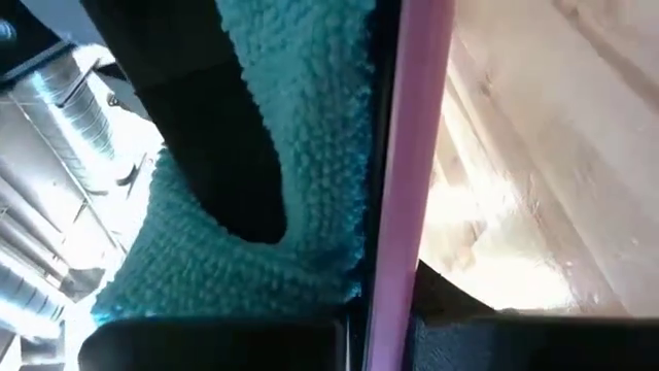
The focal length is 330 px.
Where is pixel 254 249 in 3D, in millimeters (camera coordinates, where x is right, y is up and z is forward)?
(-17, -13, 72)

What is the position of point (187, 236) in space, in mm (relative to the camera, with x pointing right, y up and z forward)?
(-32, -11, 74)

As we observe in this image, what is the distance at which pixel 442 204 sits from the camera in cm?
47.4

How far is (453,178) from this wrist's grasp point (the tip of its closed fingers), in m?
0.36

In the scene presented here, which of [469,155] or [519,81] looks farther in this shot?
[469,155]

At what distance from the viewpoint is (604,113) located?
0.21 meters

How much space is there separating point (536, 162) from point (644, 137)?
0.09 meters

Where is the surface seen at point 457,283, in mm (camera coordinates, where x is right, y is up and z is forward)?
(160, -121, 422)

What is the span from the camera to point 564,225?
24.1 centimetres

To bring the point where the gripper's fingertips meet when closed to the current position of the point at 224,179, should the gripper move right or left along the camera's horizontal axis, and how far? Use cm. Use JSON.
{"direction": "left", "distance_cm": 3.4}

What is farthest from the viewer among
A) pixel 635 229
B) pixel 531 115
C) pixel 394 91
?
pixel 531 115

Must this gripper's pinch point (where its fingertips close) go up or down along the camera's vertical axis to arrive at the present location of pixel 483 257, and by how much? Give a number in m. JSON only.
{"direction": "down", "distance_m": 0.055}

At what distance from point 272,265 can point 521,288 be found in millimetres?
291

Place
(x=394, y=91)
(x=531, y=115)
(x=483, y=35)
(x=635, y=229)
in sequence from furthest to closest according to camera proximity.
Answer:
(x=483, y=35)
(x=531, y=115)
(x=635, y=229)
(x=394, y=91)

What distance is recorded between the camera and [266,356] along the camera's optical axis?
0.117 feet

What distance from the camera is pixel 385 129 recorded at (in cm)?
6.2

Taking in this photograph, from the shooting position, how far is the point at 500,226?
32.3 cm

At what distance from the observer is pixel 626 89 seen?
0.19m

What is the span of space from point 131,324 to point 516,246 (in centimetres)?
32.6

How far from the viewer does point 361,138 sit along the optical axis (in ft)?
0.21

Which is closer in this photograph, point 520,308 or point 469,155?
point 520,308

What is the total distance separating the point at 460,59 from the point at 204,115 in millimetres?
421

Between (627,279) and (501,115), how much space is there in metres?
0.18

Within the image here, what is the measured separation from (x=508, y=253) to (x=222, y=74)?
0.32m

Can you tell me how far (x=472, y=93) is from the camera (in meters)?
0.39

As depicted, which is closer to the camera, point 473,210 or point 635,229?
point 635,229

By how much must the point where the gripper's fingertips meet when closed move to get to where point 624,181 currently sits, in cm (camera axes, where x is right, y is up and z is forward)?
(16.3, 2.3, 8.5)
